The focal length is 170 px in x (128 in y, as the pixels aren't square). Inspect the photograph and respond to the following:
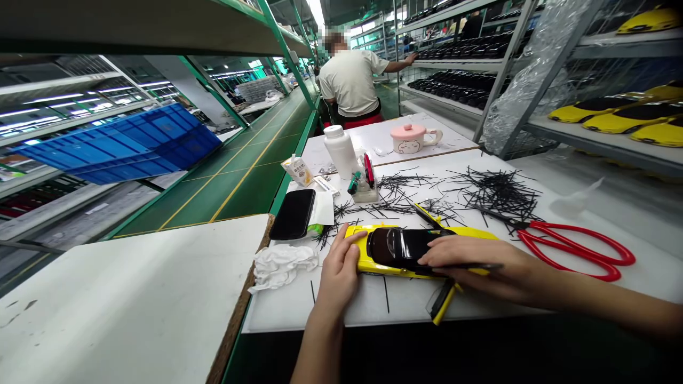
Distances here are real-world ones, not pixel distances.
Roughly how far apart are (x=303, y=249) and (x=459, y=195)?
348 mm

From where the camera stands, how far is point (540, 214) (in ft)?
0.97

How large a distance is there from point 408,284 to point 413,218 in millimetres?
150

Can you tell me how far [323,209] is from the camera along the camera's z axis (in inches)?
14.93

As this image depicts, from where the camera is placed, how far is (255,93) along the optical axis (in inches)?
99.29

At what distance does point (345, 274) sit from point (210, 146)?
1.35 metres

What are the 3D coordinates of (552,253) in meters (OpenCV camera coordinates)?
(0.290, 0.116, 0.240)

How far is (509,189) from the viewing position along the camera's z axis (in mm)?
348

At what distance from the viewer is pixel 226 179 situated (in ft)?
2.43

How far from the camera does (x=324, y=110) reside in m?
1.78

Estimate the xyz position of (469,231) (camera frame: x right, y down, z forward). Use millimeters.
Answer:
(191, 83, 266)

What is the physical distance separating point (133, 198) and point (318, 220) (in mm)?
2709

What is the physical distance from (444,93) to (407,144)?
1260 mm

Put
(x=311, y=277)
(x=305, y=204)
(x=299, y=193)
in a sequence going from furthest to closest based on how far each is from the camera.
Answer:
1. (x=299, y=193)
2. (x=305, y=204)
3. (x=311, y=277)

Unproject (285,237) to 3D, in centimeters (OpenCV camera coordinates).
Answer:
(-12.7, 12.2, 34.4)

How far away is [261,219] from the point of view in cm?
43.2

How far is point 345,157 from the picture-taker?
433 mm

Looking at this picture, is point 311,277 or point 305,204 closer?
point 311,277

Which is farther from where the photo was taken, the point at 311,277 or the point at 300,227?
the point at 300,227

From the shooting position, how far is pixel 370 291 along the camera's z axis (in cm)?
25.7

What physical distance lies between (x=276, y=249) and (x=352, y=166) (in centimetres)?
30.7

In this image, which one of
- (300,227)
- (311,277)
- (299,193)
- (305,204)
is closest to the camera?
(311,277)
